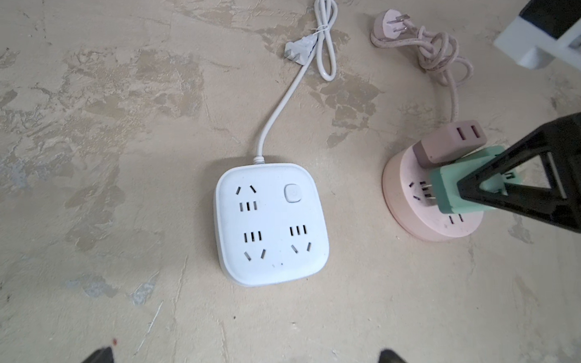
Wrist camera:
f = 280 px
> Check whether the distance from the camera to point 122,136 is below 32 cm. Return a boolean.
true
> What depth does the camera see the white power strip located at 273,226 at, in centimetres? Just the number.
24.3
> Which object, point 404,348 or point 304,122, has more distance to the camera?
point 304,122
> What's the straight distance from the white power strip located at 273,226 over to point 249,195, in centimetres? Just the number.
3.3
